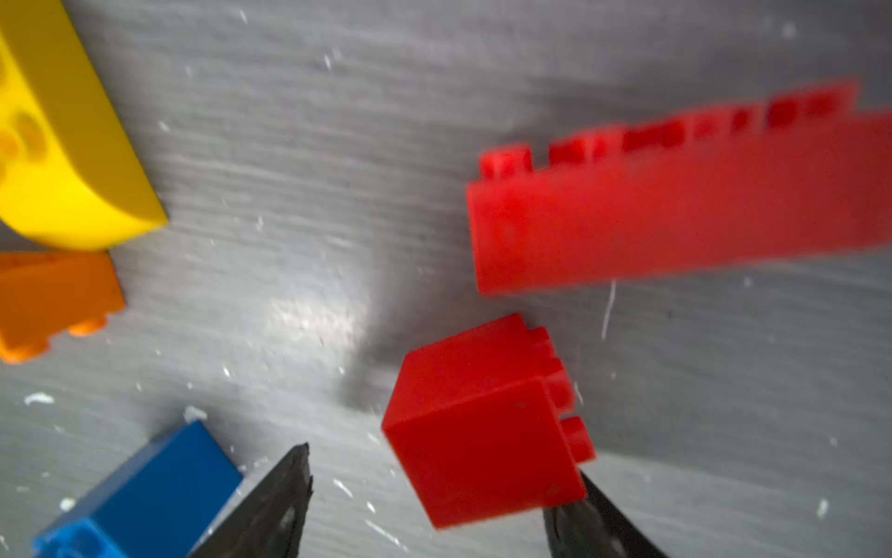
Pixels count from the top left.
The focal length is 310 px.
### To point the jaws dead-on at the long red brick at column 676, row 208, how much should they move horizontally and vertically in the tool frame? Report lengths in inches.
right: 1.6, up: 2.9

